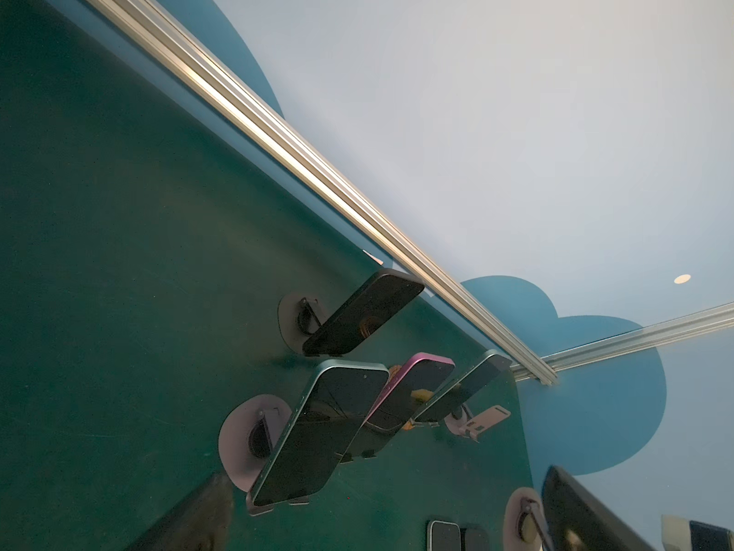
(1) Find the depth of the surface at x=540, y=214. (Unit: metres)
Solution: Approx. 0.476 m.
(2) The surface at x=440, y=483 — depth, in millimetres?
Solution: Approx. 447 mm.
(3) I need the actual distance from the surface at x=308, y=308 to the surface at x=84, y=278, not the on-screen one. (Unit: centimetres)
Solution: Approx. 20.6 cm.
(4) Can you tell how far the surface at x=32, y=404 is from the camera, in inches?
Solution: Approx. 8.6 in.
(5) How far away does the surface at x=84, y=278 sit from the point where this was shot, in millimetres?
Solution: Approx. 269 mm.
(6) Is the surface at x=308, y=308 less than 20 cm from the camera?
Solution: No.
